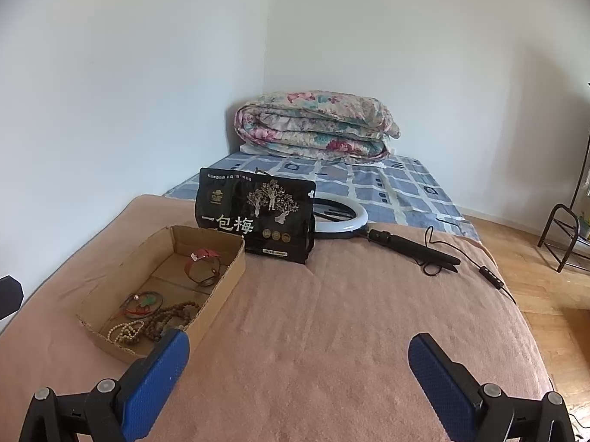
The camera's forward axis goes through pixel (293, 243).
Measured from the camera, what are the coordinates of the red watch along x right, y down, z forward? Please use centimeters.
[-15.5, 3.8, 43.1]

